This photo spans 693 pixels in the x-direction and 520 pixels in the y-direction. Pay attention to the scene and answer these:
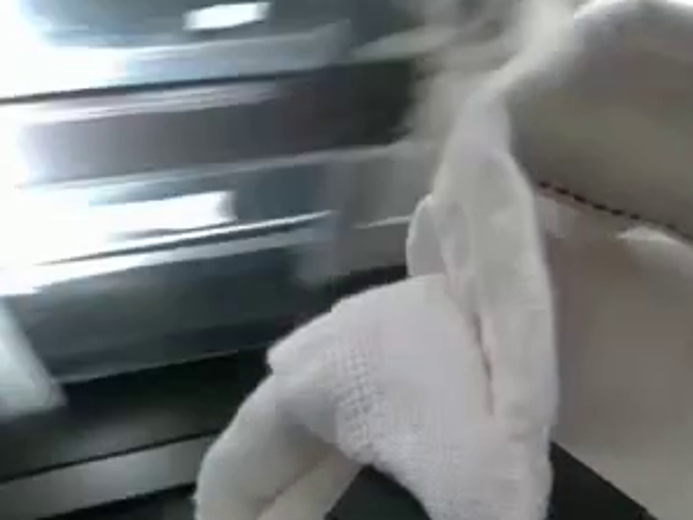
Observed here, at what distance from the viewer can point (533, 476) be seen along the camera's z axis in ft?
0.255

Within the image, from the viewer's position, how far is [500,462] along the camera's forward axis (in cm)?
7.7

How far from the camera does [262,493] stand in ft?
0.385

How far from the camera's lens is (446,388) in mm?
92

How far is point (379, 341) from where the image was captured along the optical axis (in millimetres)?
99

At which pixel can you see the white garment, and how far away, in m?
(493, 511), 0.071 m
